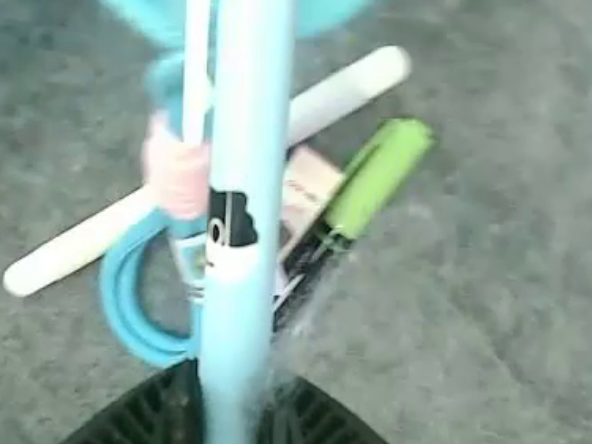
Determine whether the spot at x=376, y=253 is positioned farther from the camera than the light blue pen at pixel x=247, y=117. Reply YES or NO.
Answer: YES.
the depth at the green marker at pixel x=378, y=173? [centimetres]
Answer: 21.9 cm.
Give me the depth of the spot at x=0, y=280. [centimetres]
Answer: 23.1 cm.
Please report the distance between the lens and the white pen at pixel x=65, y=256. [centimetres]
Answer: 22.3 cm.
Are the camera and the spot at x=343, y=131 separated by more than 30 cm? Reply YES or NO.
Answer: NO.
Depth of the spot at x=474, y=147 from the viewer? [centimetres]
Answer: 22.8 cm.
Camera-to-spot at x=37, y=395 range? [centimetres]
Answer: 24.1 cm.
